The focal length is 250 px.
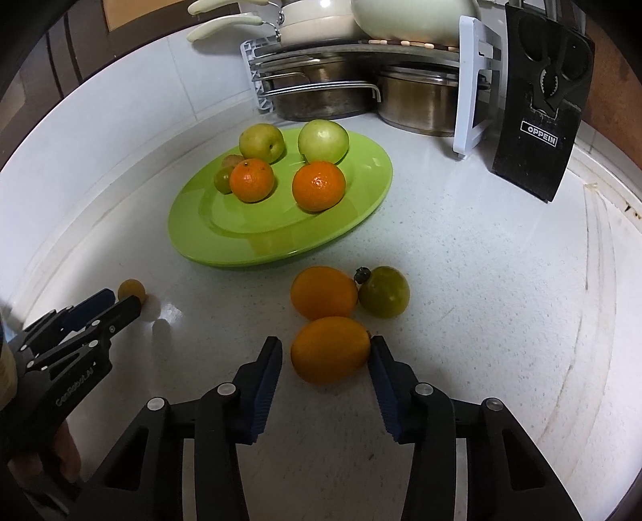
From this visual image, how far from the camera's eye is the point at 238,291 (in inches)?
6.48

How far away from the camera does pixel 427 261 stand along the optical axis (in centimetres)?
15.8

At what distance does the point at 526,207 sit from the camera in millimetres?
178

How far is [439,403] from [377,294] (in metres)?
0.067

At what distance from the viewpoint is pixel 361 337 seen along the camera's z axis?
0.107 meters

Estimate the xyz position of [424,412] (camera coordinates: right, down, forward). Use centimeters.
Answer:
(3.2, 4.4, 6.6)

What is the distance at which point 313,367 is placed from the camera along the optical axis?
0.102 metres

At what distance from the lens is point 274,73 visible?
27.5 centimetres

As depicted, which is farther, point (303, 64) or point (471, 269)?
point (303, 64)

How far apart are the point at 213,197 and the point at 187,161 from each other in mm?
191

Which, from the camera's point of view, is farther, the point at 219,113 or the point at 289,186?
the point at 219,113

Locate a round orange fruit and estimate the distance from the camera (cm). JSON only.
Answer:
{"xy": [323, 293], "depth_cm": 12.3}

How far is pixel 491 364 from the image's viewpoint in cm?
11.1

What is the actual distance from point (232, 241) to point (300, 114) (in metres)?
0.281

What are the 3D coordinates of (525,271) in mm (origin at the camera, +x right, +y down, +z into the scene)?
(149, -3, 140)

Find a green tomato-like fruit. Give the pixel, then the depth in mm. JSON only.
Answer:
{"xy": [384, 291], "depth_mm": 123}

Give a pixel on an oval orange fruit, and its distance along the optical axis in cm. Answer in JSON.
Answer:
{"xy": [330, 349], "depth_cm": 10.2}

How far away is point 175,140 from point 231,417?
464 millimetres

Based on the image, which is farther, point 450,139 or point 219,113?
point 219,113

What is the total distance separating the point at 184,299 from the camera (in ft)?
0.550
